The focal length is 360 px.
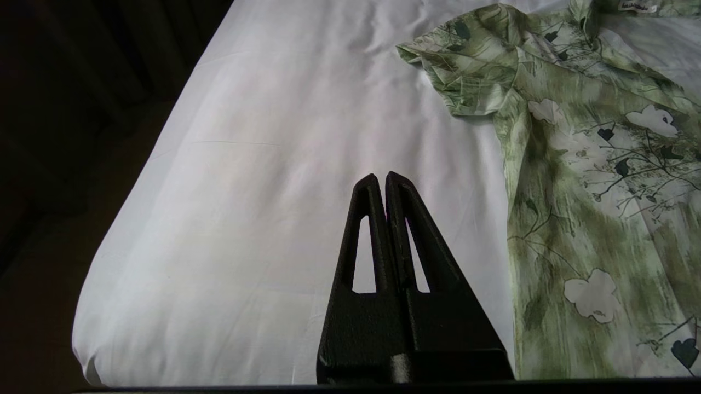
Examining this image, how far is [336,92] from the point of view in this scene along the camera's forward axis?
0.403 meters

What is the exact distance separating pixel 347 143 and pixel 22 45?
3.111 ft

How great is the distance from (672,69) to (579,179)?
25.0cm

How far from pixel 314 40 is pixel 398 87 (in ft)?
0.439

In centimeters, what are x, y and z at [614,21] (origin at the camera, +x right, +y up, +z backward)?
(38.6, 26.3, -51.0)

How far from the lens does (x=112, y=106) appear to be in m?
1.094

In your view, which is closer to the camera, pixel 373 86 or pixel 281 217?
pixel 281 217

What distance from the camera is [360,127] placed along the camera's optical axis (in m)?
0.371

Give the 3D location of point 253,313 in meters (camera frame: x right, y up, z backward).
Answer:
(-0.071, -0.083, -0.267)

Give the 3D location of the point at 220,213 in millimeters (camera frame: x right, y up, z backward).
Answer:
(-106, -9, -297)

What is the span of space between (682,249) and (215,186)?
1.344 ft

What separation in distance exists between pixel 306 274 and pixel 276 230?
0.145 ft

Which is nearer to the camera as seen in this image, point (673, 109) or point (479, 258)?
point (479, 258)

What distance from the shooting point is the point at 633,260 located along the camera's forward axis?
29.9 centimetres

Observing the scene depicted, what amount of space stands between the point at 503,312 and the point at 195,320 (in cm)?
23.1

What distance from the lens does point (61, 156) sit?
0.974 meters

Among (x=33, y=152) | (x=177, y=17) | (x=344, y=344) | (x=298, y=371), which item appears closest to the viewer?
(x=344, y=344)

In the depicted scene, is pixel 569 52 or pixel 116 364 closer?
pixel 116 364

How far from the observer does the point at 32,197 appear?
927 millimetres

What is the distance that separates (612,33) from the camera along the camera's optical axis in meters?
0.473

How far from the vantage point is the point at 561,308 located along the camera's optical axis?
0.275 m

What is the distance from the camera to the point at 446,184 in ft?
1.105

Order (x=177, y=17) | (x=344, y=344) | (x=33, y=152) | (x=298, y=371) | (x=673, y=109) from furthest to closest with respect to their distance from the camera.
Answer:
1. (x=177, y=17)
2. (x=33, y=152)
3. (x=673, y=109)
4. (x=298, y=371)
5. (x=344, y=344)
